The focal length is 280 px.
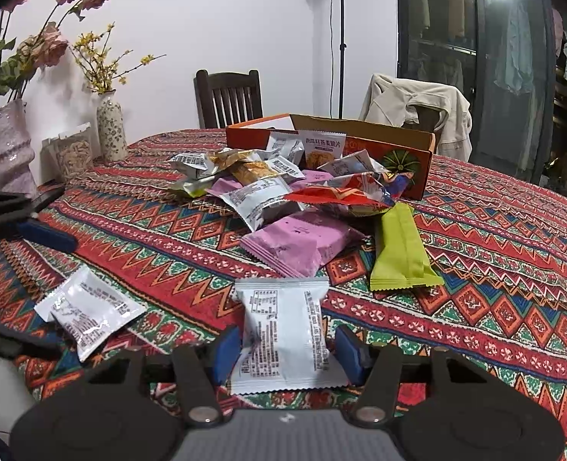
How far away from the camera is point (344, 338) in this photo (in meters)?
0.109

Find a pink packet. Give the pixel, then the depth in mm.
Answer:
(299, 242), 222 mm

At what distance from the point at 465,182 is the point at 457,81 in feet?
5.930

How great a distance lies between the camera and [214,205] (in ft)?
1.098

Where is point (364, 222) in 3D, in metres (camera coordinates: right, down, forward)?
(0.085, -0.009, 0.290)

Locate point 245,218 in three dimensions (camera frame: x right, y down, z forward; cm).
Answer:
(-3.6, -1.2, 27.2)

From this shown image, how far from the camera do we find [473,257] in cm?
23.3

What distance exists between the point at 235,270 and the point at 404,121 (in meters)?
1.228

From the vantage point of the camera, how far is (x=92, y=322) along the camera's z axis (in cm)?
15.2

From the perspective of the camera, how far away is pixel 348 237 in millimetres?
236

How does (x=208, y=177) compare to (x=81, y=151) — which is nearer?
(x=208, y=177)

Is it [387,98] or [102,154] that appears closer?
[102,154]

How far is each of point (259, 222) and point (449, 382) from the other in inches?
8.93

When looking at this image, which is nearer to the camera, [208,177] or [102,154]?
[208,177]

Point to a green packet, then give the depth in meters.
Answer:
(401,252), 0.208 meters

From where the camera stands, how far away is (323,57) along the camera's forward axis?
1.745 meters

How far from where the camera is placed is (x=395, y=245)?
0.707 ft

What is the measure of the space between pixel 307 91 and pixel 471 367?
2.039 meters

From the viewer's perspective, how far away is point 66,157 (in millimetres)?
509

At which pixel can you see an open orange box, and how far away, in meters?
[377,148], 0.355 meters
